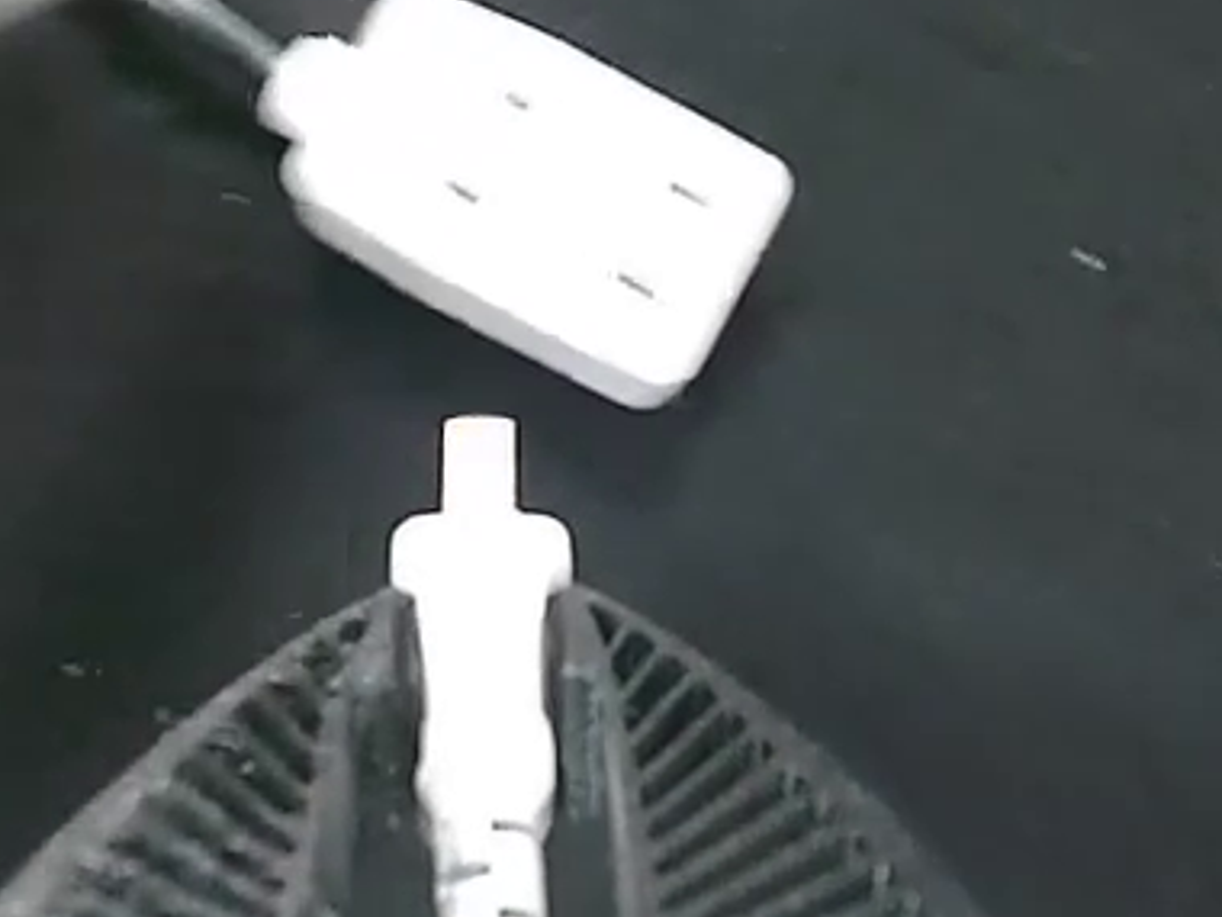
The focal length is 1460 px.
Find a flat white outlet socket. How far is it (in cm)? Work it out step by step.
Pixel: (532, 188)
Edge pixels: (277, 64), (740, 295)
Size in the image = sqrt((740 - 277)**2 + (295 - 64)**2) = 517 px
Actual size ~ 5.8 cm
Distance from the camera = focal length * actual size / size in the image = 1460 * 5.8 / 517 = 16.4 cm
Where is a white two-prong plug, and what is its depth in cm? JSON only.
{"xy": [477, 661], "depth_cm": 12.6}
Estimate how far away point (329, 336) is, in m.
0.17
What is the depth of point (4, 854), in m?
0.17
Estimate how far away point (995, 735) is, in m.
0.17
